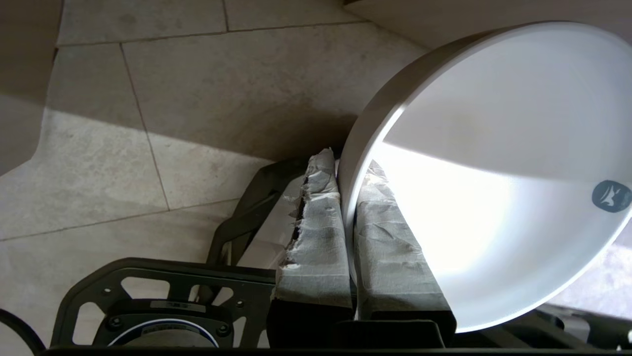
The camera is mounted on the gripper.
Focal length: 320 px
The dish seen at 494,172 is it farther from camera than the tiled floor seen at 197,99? no
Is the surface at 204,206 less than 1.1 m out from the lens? yes
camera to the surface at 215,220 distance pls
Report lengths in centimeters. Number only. 71.4
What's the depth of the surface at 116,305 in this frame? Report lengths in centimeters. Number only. 27.5
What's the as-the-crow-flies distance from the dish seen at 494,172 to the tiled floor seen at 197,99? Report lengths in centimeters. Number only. 57.9
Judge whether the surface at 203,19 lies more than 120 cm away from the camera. no
